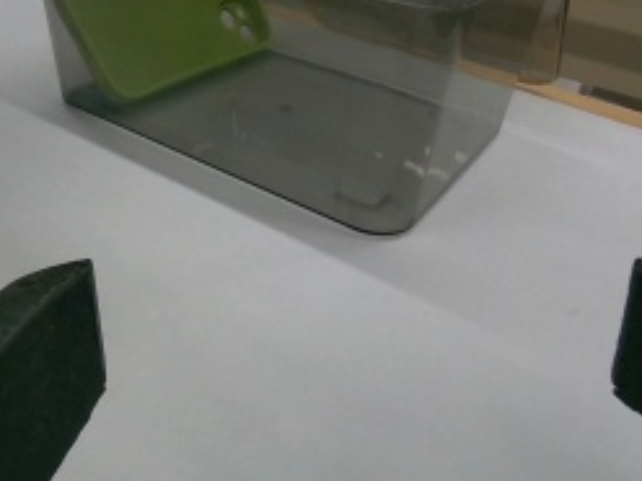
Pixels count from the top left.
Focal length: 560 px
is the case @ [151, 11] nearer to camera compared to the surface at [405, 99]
No

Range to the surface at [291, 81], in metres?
Approximately 0.228 metres.

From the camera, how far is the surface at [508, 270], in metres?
It's about 0.241 metres away.

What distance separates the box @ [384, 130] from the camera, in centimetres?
Around 22.0 centimetres.

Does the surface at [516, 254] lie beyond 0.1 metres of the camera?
Yes

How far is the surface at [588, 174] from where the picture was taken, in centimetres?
The surface at [588, 174] sits about 31.9 centimetres away.

